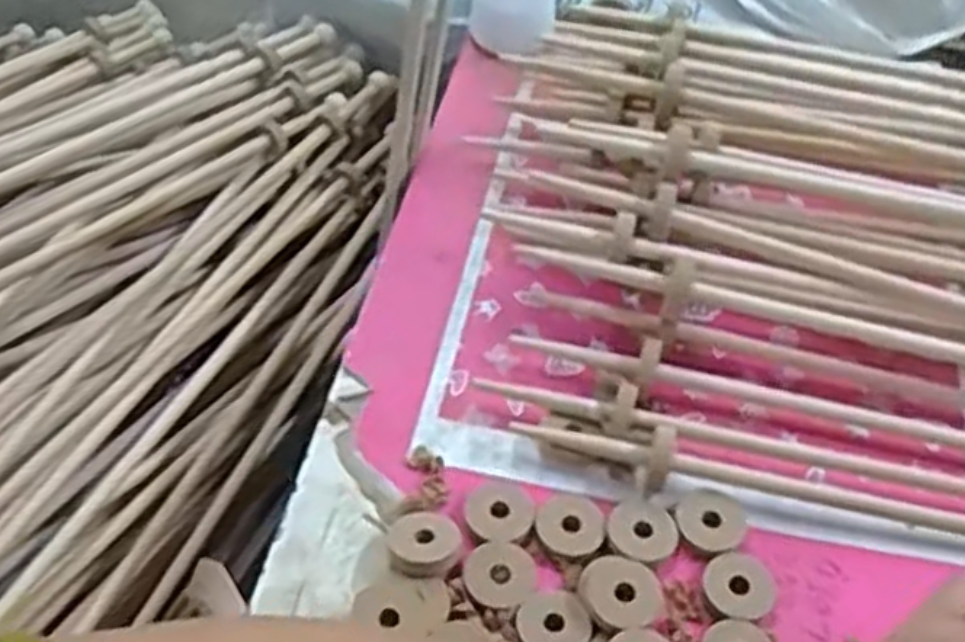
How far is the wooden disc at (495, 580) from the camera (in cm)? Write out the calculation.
Endpoints: (461, 576), (538, 576)
Actual span ~ 3.7 cm
Span in pixels = 538 - 461 = 77 px
Focal length ~ 1010 px
Depth = focal length * actual span / span in pixels = 1010 * 3.7 / 77 = 48.5 cm
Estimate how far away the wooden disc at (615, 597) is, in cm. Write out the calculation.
Endpoints: (577, 593), (662, 593)
Actual span ~ 4.0 cm
Span in pixels = 662 - 577 = 85 px
Depth = focal length * actual span / span in pixels = 1010 * 4.0 / 85 = 47.5 cm
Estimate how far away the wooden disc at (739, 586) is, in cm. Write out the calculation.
Endpoints: (701, 585), (776, 586)
Actual span ~ 3.7 cm
Span in pixels = sqrt((776 - 701)**2 + (586 - 585)**2) = 75 px
Depth = focal length * actual span / span in pixels = 1010 * 3.7 / 75 = 49.8 cm
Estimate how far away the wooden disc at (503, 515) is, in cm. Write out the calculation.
Endpoints: (462, 511), (535, 511)
Actual span ~ 3.7 cm
Span in pixels = 535 - 462 = 73 px
Depth = focal length * actual span / span in pixels = 1010 * 3.7 / 73 = 51.2 cm
